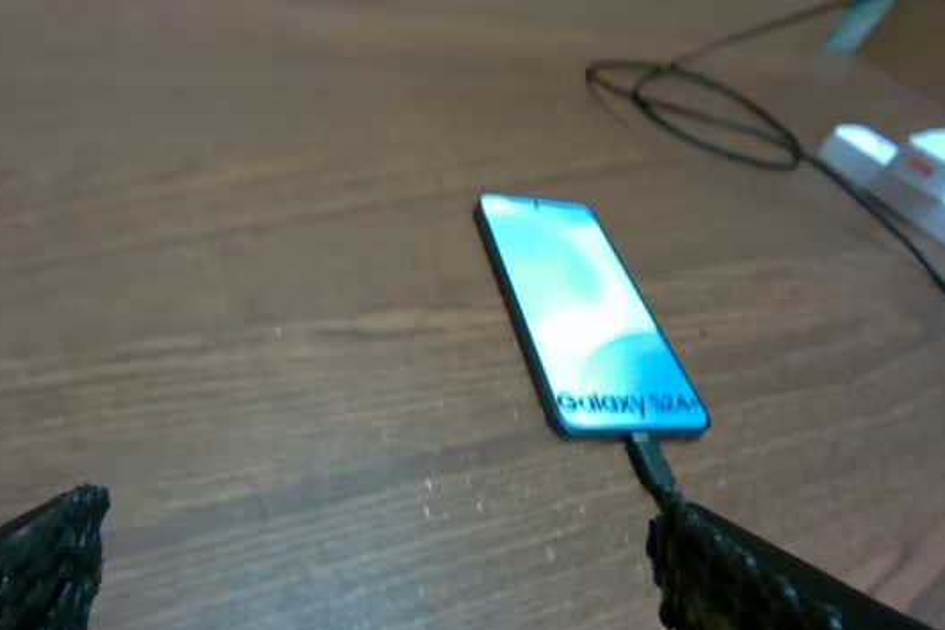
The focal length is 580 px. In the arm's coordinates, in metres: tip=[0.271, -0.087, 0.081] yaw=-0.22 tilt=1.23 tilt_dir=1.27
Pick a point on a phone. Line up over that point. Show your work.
Phone: pixel (609, 376)
Spot straight below the gripper: below the image
Offset right in the image: about 0.121 m
Offset up in the image: about 0.118 m
Image right, in the arm's axes = (cos(yaw), sin(yaw)) = (cos(-0.22), sin(-0.22)) = (0.976, -0.218)
Image up, in the arm's axes = (-sin(yaw), cos(yaw)) = (0.218, 0.976)
Move = offset right * image right + offset up * image up = 0.121 * (0.976, -0.218) + 0.118 * (0.218, 0.976) = (0.144, 0.089) m
New position = tip + move = (0.271, -0.087) + (0.144, 0.089) = (0.415, 0.002) m
Distance to move = sqrt(0.144^2 + 0.089^2) = 0.169 m
Already lined up (within 0.02 m)? 0.169 >= 0.02, so no
